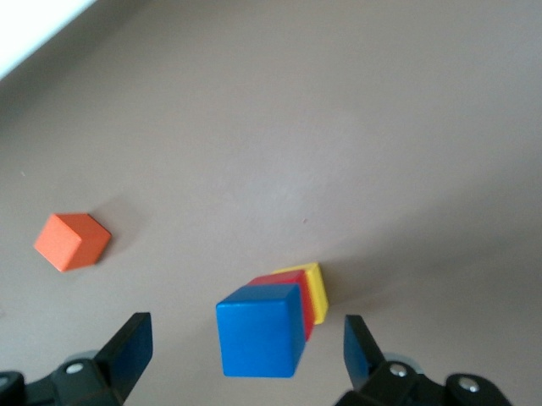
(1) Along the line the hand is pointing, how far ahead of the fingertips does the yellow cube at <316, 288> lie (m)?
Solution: 0.131
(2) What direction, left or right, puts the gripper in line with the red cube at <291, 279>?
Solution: right
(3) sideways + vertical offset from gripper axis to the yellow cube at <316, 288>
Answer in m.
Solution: right by 0.051, down by 0.032
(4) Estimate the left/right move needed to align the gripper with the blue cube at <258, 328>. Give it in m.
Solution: right by 0.002
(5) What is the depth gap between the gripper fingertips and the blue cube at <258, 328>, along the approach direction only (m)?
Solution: 0.036
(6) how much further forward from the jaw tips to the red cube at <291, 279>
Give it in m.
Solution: 0.096
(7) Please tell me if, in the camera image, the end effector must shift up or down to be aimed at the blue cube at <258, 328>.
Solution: down
